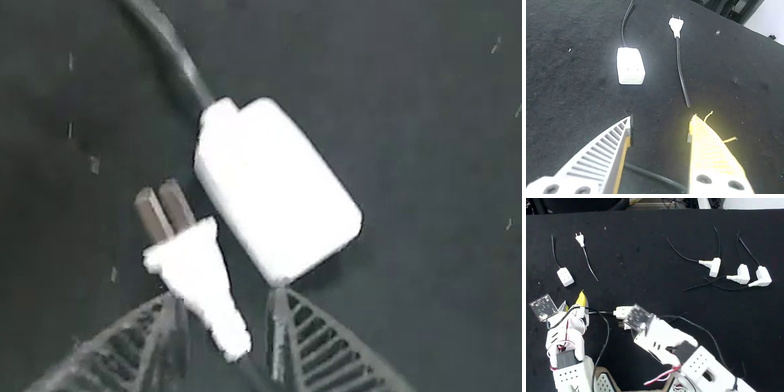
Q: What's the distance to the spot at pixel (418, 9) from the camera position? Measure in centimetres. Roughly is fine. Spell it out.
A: twenty-two centimetres
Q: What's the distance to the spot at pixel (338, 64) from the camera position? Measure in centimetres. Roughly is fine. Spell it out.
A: twenty-one centimetres
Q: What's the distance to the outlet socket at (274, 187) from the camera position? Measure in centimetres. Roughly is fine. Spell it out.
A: seventeen centimetres
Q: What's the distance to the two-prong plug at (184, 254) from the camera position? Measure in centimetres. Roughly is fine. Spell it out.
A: seventeen centimetres
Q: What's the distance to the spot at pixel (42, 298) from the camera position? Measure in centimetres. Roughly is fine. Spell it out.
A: seventeen centimetres
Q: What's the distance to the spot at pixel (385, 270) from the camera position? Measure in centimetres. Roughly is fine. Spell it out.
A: nineteen centimetres
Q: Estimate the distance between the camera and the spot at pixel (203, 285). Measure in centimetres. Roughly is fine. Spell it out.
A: seventeen centimetres
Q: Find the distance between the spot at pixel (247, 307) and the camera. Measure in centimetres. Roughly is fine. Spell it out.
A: eighteen centimetres
